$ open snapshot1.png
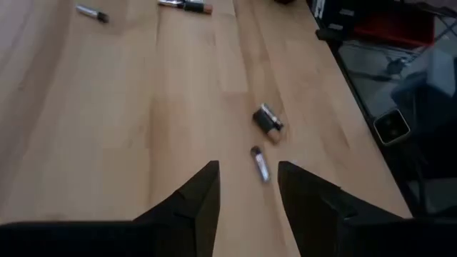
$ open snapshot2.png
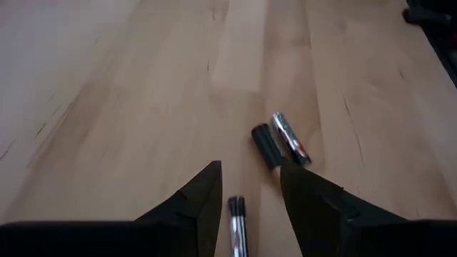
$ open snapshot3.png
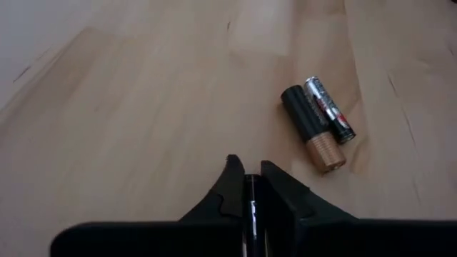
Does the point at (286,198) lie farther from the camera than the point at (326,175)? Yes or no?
No
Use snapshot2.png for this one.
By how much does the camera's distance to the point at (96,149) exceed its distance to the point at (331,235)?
3.4 in
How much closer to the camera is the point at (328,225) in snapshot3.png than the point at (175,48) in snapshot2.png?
6.5 in
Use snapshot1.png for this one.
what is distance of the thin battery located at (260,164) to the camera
10.9 in
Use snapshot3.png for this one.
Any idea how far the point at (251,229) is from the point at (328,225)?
1.8 in
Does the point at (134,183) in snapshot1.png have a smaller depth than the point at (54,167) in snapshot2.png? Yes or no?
No
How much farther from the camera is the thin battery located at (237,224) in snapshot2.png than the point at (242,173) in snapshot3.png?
1.7 in
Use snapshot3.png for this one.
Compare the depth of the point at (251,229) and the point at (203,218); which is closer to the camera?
The point at (203,218)
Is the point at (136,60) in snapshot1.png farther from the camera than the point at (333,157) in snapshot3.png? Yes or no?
Yes
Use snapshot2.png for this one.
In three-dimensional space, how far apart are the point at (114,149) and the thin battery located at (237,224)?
3.6 in
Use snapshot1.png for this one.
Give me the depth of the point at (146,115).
10.7 in
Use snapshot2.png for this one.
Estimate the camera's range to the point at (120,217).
5.1 in
